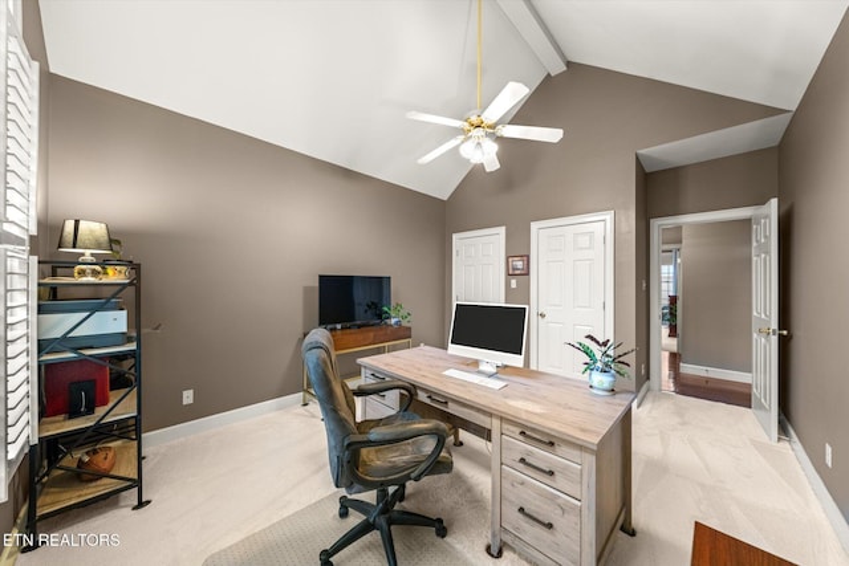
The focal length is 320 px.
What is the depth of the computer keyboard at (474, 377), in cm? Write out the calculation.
Opposite edges: (446, 370), (505, 386)
Actual size ≈ 35.5 cm
Size in the image = √((505 - 446)² + (386 - 370)²) = 61 px
Depth = focal length · actual size / size in the image = 320 · 35.5 / 61 = 186.2 cm
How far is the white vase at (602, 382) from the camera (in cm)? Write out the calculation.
Opposite edges: (588, 382), (616, 382)
Actual size ≈ 13.8 cm
Size in the image = 616 - 588 = 28 px
Depth = focal length · actual size / size in the image = 320 · 13.8 / 28 = 157.7 cm
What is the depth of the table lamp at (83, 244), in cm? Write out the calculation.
Opposite edges: (85, 219), (85, 279)
Actual size ≈ 32.5 cm
Size in the image = 279 - 219 = 60 px
Depth = focal length · actual size / size in the image = 320 · 32.5 / 60 = 173.3 cm
